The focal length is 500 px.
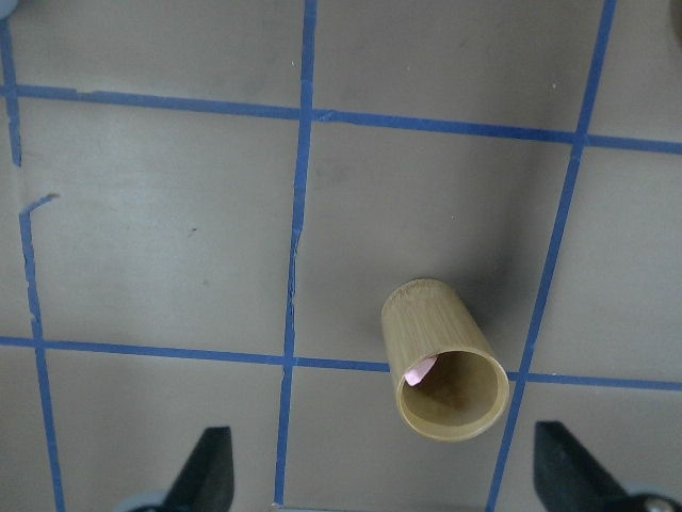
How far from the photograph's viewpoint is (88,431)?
1.701 feet

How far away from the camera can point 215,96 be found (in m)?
0.411

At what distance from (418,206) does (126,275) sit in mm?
277

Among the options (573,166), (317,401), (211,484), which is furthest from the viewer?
(317,401)

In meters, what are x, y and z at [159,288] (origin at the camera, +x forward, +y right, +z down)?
(0.466, -0.173, 0.030)

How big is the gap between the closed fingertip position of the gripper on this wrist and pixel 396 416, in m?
0.374

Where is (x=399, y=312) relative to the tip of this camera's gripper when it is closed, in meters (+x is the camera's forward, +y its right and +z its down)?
(0.267, 0.036, -0.009)

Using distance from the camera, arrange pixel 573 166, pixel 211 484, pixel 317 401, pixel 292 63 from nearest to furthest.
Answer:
1. pixel 211 484
2. pixel 292 63
3. pixel 573 166
4. pixel 317 401

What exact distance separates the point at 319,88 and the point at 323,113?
2.1 centimetres

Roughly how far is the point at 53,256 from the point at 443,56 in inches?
15.27

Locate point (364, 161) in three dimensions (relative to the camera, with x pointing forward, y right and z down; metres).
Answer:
(0.429, 0.019, -0.082)

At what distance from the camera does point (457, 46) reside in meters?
0.400

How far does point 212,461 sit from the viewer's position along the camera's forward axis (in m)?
0.125

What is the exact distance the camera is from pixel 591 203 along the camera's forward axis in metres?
0.443

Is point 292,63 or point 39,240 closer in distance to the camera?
point 292,63

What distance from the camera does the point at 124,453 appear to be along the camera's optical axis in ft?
1.734

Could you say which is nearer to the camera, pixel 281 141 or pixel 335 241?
pixel 281 141

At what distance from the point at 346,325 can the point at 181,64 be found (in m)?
0.272

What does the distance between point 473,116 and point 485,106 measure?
0.041ft

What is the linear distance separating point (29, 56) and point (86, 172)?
0.328 feet

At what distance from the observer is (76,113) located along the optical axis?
0.414 m

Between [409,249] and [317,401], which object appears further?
[317,401]

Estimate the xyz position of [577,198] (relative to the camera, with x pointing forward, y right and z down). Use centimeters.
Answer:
(44.2, 20.8, -5.1)

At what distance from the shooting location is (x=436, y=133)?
1.384 ft

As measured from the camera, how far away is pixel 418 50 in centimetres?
40.1

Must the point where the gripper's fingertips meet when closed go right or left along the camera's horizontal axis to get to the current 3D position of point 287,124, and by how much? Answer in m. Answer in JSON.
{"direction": "left", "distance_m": 0.059}

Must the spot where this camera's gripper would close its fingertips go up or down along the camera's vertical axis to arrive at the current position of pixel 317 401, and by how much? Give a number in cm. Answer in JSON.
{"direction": "down", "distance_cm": 9.1}
